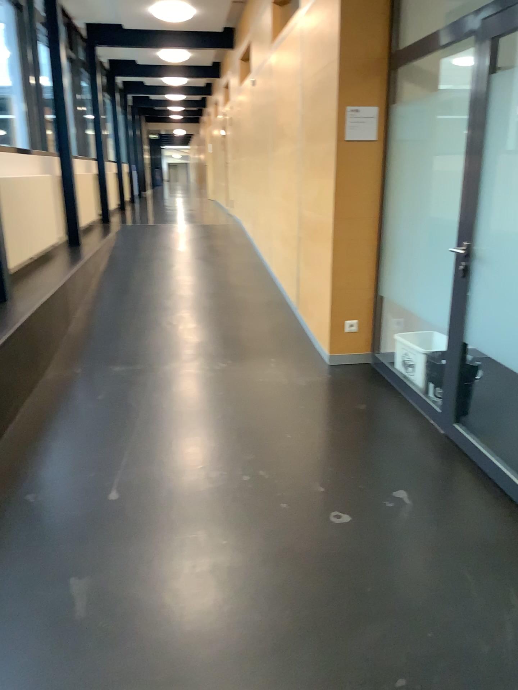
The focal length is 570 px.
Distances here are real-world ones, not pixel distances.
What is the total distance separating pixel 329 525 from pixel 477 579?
1.90ft

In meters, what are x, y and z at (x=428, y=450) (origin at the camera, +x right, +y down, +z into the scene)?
(0.88, 0.58, 2.93)

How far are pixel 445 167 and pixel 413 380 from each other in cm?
127

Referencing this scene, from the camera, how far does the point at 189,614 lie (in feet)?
6.06

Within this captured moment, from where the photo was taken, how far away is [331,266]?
13.1 ft

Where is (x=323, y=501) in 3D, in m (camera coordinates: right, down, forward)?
(0.29, 0.71, 2.48)

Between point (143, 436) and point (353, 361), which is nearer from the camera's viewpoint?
point (143, 436)

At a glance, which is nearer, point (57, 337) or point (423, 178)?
point (423, 178)

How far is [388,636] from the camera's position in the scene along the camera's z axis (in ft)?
5.76

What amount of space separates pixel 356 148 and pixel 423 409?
1768mm

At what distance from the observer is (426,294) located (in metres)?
3.41

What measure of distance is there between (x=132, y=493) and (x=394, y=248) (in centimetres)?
250

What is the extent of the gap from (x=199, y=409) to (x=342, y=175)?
5.95 feet

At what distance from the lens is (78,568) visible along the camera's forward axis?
206cm

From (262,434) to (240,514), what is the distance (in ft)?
2.54

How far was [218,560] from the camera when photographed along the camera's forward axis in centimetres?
210

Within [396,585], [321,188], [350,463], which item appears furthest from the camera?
[321,188]

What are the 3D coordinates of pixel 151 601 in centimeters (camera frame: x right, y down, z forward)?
(-35, 88, 190)

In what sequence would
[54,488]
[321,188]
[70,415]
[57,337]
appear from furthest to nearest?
[57,337], [321,188], [70,415], [54,488]

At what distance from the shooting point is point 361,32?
3623 millimetres

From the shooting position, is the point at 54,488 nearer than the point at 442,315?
Yes

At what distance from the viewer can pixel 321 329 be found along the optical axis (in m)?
4.24

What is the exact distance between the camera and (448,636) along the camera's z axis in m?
1.76
